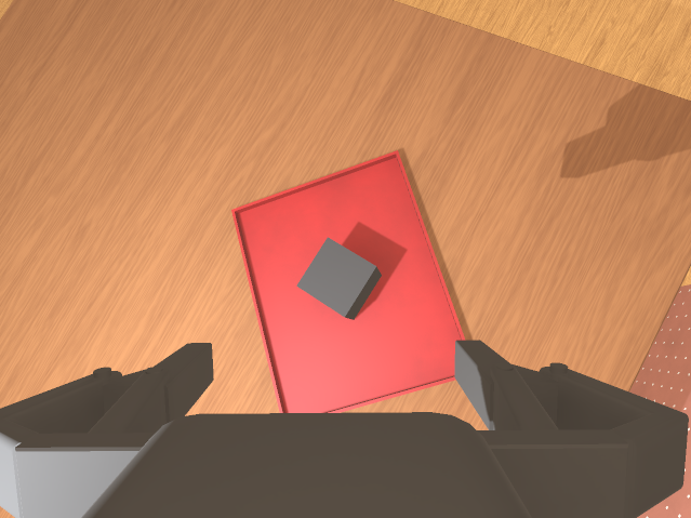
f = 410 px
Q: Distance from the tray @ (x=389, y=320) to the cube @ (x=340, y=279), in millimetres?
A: 80
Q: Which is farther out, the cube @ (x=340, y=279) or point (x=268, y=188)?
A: point (x=268, y=188)
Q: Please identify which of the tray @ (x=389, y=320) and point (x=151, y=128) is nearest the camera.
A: tray @ (x=389, y=320)
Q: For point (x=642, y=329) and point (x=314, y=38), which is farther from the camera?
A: point (x=314, y=38)
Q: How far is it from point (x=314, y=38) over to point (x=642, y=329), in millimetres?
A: 489
